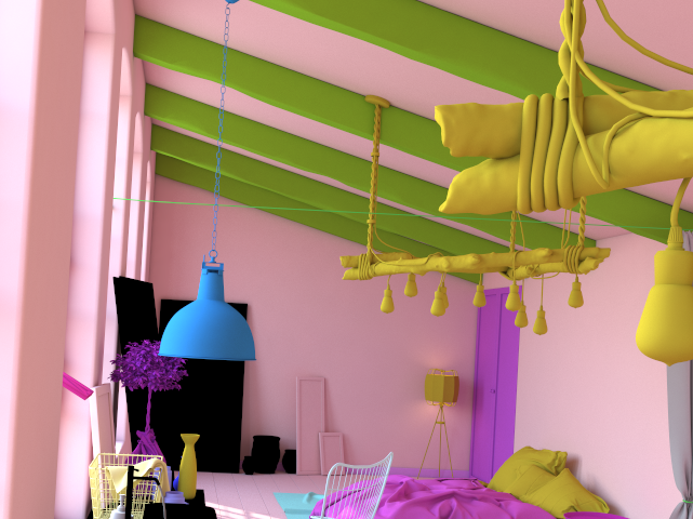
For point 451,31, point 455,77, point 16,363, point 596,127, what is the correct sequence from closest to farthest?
1. point 596,127
2. point 16,363
3. point 451,31
4. point 455,77

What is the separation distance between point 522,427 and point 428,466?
2.16 m

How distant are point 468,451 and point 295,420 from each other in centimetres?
242

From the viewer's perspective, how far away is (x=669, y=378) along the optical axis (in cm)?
739

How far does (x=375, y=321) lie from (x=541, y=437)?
313 cm

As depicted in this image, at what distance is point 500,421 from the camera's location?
1209 cm

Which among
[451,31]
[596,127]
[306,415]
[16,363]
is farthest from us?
[306,415]

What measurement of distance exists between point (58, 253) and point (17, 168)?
29.3 inches

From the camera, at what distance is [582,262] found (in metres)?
6.36

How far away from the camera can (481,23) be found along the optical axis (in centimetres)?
537

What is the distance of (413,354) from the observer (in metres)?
13.1

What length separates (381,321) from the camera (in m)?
13.0

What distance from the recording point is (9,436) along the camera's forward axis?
2838mm

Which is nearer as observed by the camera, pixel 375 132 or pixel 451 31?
pixel 451 31

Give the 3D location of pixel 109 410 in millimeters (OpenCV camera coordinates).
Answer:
(-1416, 902, 5618)

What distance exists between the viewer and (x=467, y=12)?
17.3 ft

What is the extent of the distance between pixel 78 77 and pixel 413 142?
381 cm

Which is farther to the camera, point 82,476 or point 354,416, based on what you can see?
point 354,416

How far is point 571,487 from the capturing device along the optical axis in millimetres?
8975

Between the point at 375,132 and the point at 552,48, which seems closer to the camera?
the point at 552,48

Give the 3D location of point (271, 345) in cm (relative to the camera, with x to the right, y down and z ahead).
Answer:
(-100, 115, 1275)

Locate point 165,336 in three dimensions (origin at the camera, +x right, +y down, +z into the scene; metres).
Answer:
(-0.94, 0.40, 4.94)

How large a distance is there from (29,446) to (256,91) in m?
4.50
